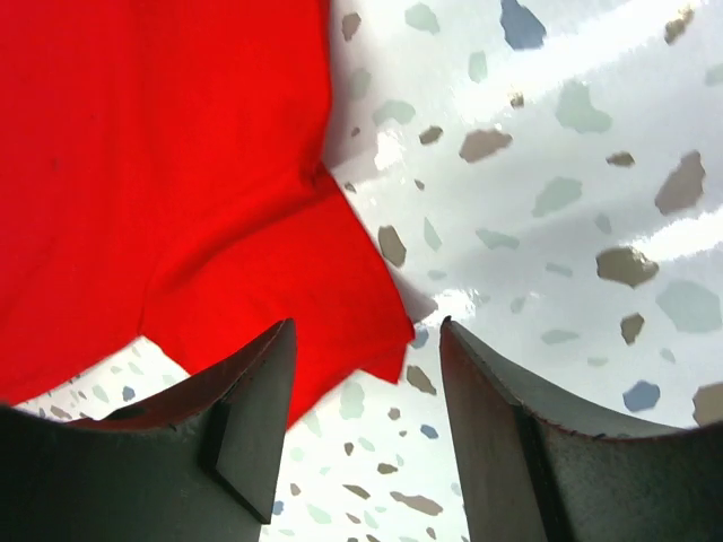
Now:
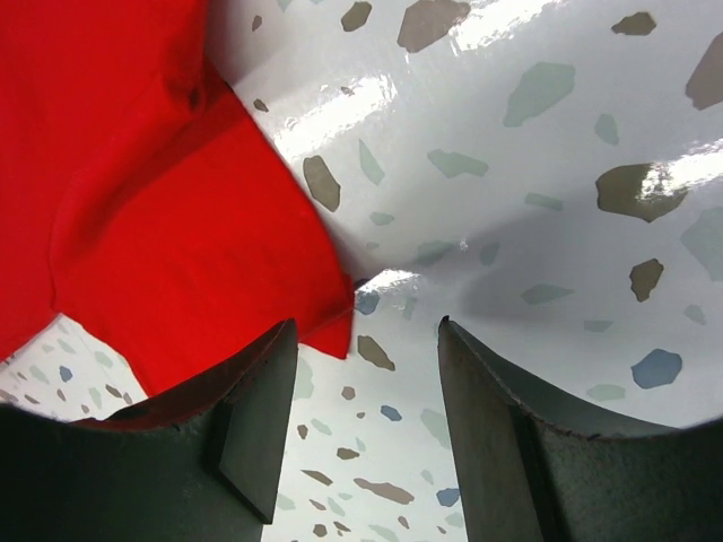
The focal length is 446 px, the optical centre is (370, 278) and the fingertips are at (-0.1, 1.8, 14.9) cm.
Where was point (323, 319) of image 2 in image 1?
[379, 349]
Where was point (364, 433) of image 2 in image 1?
[404, 449]
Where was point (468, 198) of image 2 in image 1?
[503, 263]
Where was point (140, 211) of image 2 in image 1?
[236, 257]
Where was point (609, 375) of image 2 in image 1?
[606, 400]
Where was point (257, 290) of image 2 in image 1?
[326, 324]
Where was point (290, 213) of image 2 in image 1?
[364, 266]
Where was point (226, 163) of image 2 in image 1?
[317, 225]
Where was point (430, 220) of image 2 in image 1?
[474, 278]
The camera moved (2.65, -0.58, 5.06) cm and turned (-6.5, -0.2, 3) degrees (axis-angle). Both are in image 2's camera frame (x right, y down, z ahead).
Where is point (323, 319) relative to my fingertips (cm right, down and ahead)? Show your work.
In image 1: (379, 349)
Lens distortion: small
With the camera's turn undone = (379, 349) rotated by (6.5, 0.2, -3) degrees = (383, 297)
Parallax in x = 383 - 323 = 60 px
Pixels from centre = 383 - 370 = 13 px
Depth = (focal length * move right - pixels from centre * move ahead) / parallax = (446 * 2.65 - 13 * 5.06) / 60 = (1181.9 - 65.78) / 60 = 1116.12 / 60 = 18.6 cm
Right of the camera = (x - centre x) * depth / focal length = (323 - 370) * 18.6 / 446 = -2.0 cm
Down from the camera = (y - centre y) * depth / focal length = (319 - 278) * 18.6 / 446 = 1.7 cm
Offset = (right, down, depth) - fingertips = (-2.0, 1.7, 18.6) - (-0.1, 1.8, 14.9) = (-1.9, -0.1, 3.7) cm
Would closing now pinch that exact spot? no
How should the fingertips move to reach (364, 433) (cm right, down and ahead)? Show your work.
In image 1: (404, 449)
Lens distortion: small
With the camera's turn undone = (404, 449) rotated by (6.5, 0.2, -3) degrees = (412, 391)
Parallax in x = 412 - 364 = 48 px
Pixels from centre = 412 - 370 = 42 px
Depth = (focal length * move right - pixels from centre * move ahead) / parallax = (446 * 2.65 - 42 * 5.06) / 48 = (1181.9 - 212.52) / 48 = 969.38 / 48 = 20.2 cm
Right of the camera = (x - centre x) * depth / focal length = (364 - 370) * 20.2 / 446 = -0.3 cm
Down from the camera = (y - centre y) * depth / focal length = (433 - 278) * 20.2 / 446 = 7.0 cm
Offset = (right, down, depth) - fingertips = (-0.3, 7.0, 20.2) - (-0.1, 1.8, 14.9) = (-0.2, 5.2, 5.3) cm
Would closing now pinch that exact spot? no
